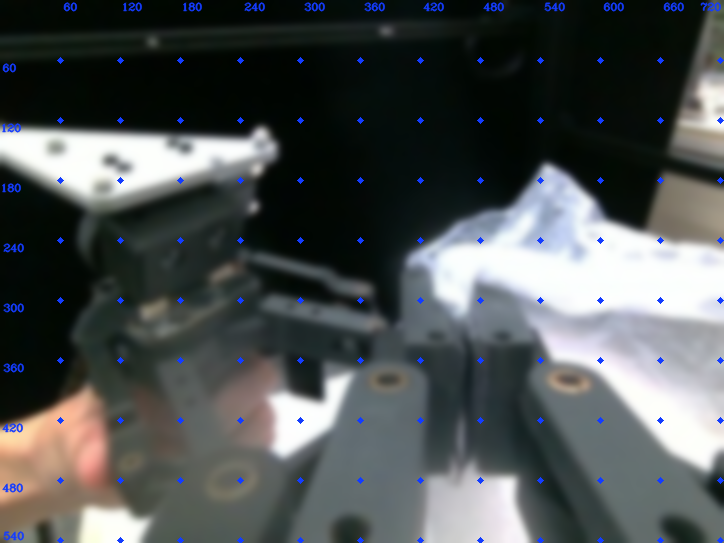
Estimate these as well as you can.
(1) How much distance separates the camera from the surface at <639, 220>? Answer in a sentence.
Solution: The surface at <639, 220> lies at roughly 132.6 centimeters from the camera.
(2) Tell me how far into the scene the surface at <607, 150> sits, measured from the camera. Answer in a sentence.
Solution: The surface at <607, 150> has a depth from the camera of 131.9 centimeters.
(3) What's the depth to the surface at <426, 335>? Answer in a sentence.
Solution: From the lens, the surface at <426, 335> is about 8.3 centimeters away.
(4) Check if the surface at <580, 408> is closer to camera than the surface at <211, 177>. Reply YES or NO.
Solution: YES.
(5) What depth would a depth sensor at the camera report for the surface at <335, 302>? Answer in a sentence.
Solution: The z-distance from the camera to the surface at <335, 302> is 22.4 centimeters.
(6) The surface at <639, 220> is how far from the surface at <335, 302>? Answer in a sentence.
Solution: In the real scene, the surface at <335, 302> and the surface at <639, 220> are separated by 136.9 centimeters, point to point.
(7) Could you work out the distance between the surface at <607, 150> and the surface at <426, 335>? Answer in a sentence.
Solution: The real-world distance between the surface at <607, 150> and the surface at <426, 335> is approximately 145.3 centimeters.
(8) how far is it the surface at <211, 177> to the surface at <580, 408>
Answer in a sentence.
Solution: The surface at <580, 408> lies at a distance from the surface at <211, 177> of about 14.0 centimeters.
